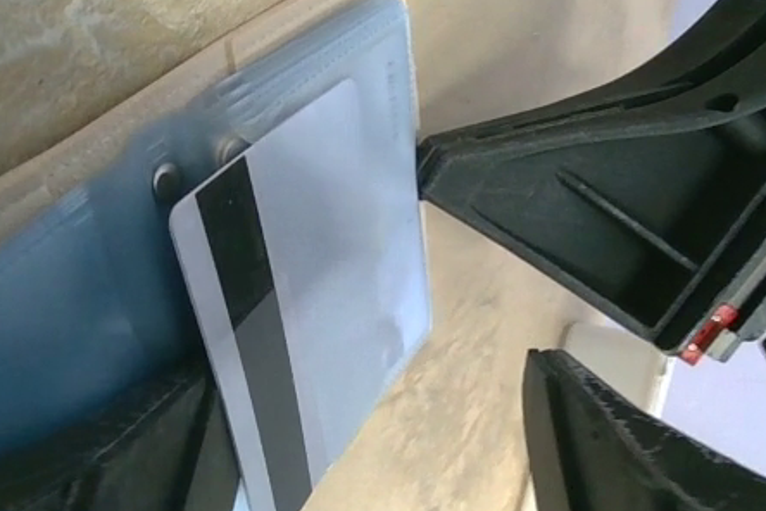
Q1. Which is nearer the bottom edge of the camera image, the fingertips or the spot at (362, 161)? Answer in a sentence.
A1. The fingertips are nearer the bottom of the camera image than the spot at (362, 161).

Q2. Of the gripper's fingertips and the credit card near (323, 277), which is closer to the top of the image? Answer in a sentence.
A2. The credit card near (323, 277) is nearer the top of the image than the gripper's fingertips.

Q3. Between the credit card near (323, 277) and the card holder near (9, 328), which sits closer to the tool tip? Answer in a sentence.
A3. Of the credit card near (323, 277) and the card holder near (9, 328), the manipulator's fingertips sit nearer to the credit card.

